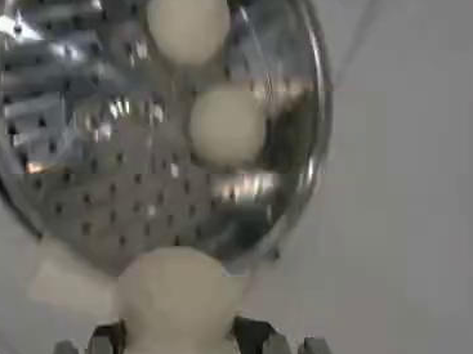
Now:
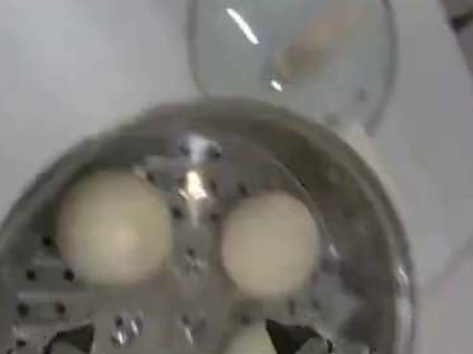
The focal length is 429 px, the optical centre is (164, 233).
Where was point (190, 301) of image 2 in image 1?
[144, 89]
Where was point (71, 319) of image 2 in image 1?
[54, 127]
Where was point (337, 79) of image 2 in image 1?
out of view
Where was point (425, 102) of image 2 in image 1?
out of view
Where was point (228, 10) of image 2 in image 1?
out of view
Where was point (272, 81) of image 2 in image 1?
out of view
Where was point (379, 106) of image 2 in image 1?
out of view
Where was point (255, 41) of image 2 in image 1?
out of view
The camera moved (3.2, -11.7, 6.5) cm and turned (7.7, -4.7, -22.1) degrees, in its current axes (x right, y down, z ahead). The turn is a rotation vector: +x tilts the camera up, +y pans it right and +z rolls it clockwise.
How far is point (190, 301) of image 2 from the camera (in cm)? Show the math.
Match in image 1: (144, 89)
Lens distortion: small
Without the rotation = (144, 89) rotated by (-7.7, 4.7, 22.1) degrees = (222, 158)
Disparity in y = 158 - 301 = -143 px
Pixels from centre = 158 - 233 = -75 px
Depth = (focal length * move down - pixels from centre * move ahead) / disparity = (429 * (-11.7) - (-75) * 6.5) / (-143) = (-5019.3 - (-487.5)) / (-143) = -4531.8 / (-143) = 31.7 cm
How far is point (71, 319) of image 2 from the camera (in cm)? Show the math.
Match in image 1: (54, 127)
Lens distortion: small
Without the rotation = (54, 127) rotated by (-7.7, 4.7, 22.1) degrees = (128, 161)
Disparity in y = 161 - 319 = -158 px
Pixels from centre = 161 - 233 = -72 px
Depth = (focal length * move down - pixels from centre * move ahead) / disparity = (429 * (-11.7) - (-72) * 6.5) / (-158) = (-5019.3 - (-468)) / (-158) = -4551.3 / (-158) = 28.8 cm
